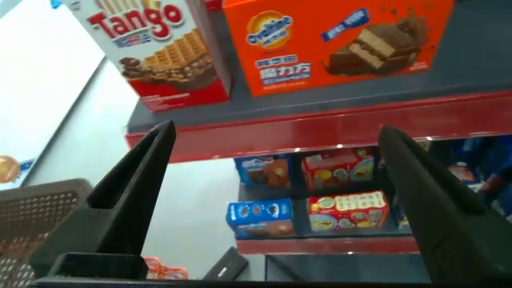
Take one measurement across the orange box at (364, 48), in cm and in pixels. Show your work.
Real size ≈ 16.6 cm
Edges: (236, 48), (436, 48)
Size in pixels = 436 - 236 = 200 px
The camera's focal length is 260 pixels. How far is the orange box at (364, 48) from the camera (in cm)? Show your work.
Distance from the camera = focal length · real size / size in pixels = 260 · 16.6 / 200 = 21.6 cm
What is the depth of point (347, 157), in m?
0.549
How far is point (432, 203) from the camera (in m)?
0.087
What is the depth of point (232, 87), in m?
0.273
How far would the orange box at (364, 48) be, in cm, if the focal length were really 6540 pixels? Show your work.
Distance from the camera = focal length · real size / size in pixels = 6540 · 16.6 / 200 = 542.8 cm
